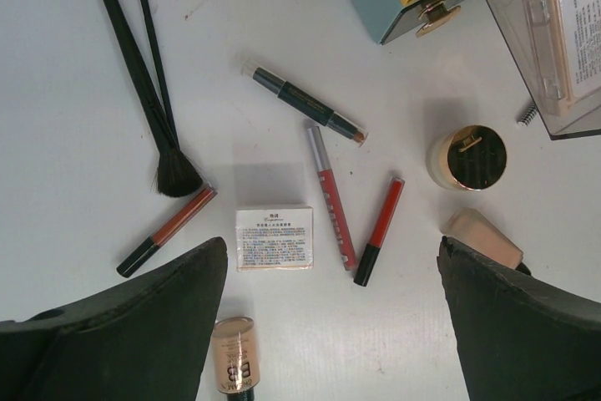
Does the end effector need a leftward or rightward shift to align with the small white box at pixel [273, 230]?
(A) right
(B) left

(B) left

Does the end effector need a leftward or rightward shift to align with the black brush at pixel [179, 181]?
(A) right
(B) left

(B) left

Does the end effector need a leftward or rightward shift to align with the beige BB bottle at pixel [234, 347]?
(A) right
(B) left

(B) left

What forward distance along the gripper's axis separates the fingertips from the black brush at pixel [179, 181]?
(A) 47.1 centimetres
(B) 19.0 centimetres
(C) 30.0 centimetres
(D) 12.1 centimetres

(D) 12.1 centimetres

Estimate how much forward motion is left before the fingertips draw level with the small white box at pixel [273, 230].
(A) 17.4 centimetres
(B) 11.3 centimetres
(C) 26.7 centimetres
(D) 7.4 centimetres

(D) 7.4 centimetres

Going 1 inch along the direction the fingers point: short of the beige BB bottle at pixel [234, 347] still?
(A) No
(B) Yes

(A) No

